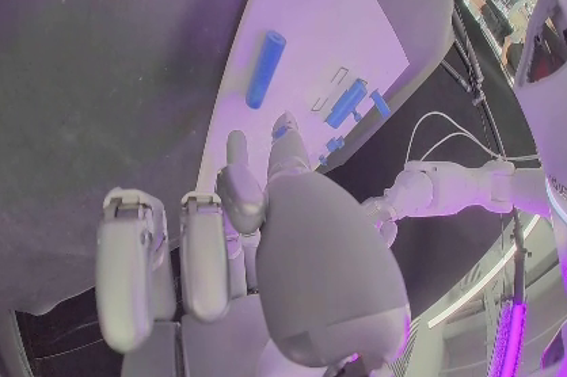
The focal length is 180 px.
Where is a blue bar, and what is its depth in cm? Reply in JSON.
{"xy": [274, 45], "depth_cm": 10.2}
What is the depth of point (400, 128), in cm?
65.0
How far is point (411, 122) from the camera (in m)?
0.61
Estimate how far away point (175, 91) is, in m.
0.10
